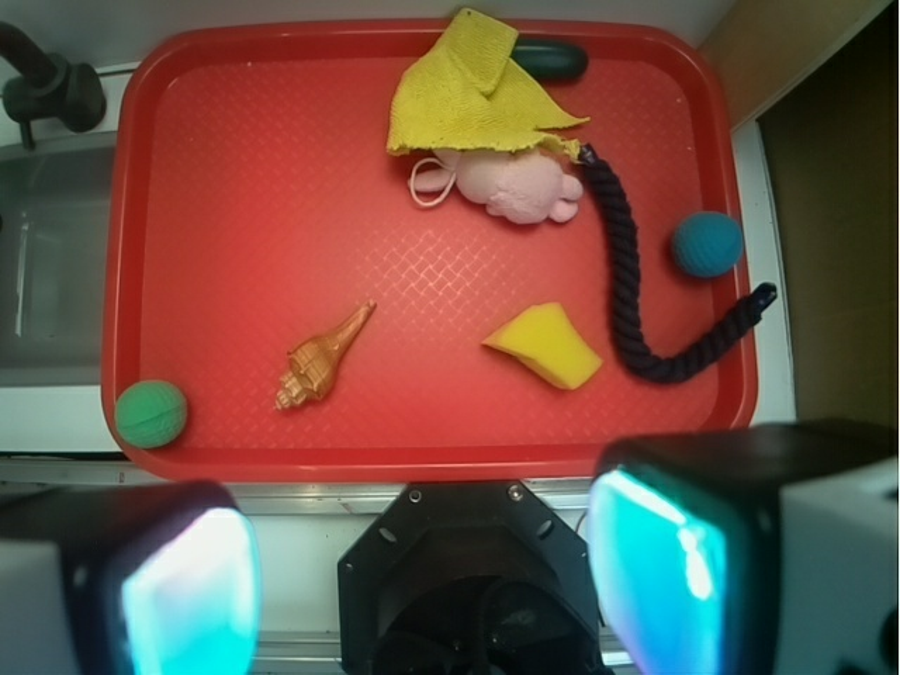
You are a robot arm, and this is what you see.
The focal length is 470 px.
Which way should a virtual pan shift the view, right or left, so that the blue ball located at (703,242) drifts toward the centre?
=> right
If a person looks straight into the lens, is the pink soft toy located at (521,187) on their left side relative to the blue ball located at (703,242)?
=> no
